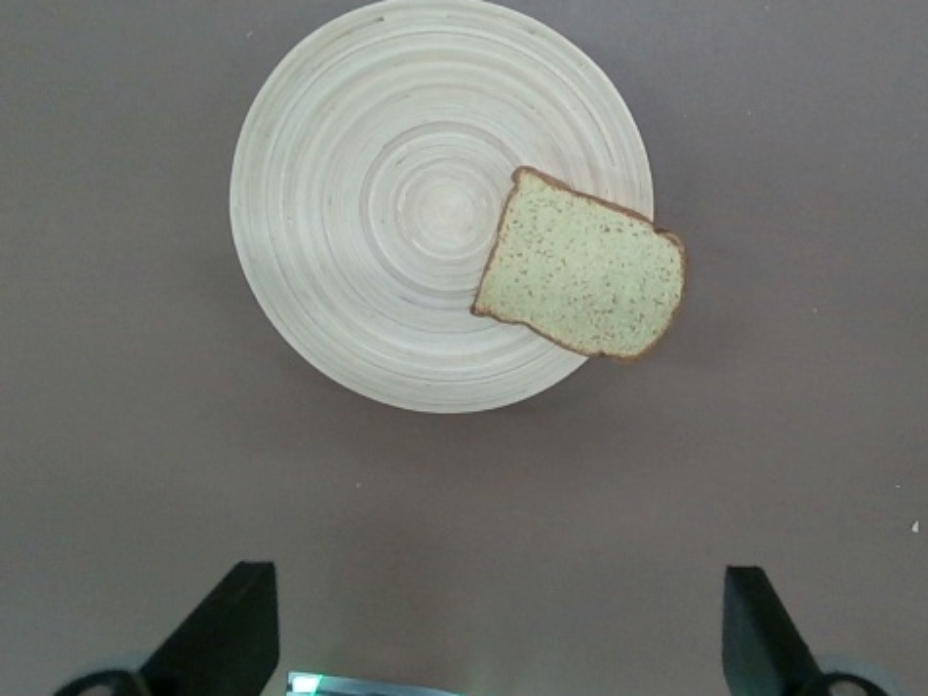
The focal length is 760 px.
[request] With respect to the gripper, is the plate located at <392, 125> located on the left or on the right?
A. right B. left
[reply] B
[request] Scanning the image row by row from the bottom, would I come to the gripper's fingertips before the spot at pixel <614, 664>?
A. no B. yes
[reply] A
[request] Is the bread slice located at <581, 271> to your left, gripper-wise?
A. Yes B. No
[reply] B
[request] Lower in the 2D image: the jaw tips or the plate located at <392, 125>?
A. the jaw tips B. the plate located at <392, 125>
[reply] A
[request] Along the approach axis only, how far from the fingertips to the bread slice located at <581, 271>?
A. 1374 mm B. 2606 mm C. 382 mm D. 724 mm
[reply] C
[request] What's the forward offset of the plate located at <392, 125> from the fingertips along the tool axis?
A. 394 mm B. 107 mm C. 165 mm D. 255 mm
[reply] A
